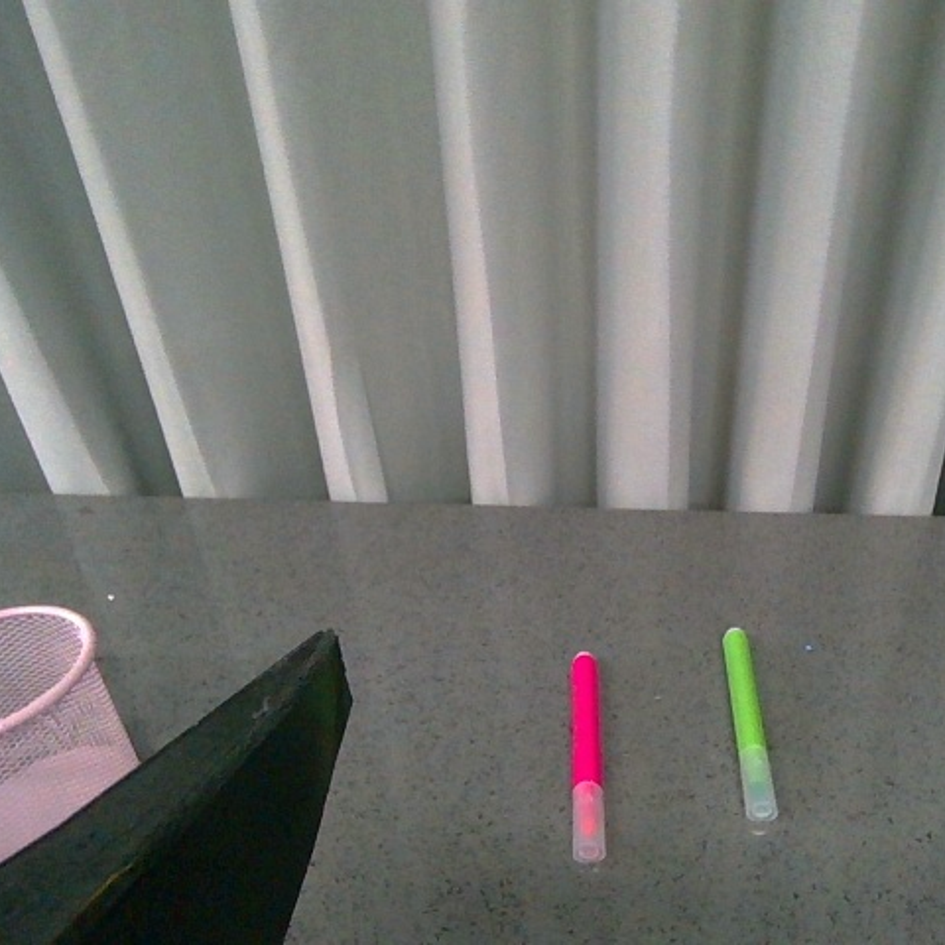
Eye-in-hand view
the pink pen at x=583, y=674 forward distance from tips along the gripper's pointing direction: 11in
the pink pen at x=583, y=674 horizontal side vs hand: left
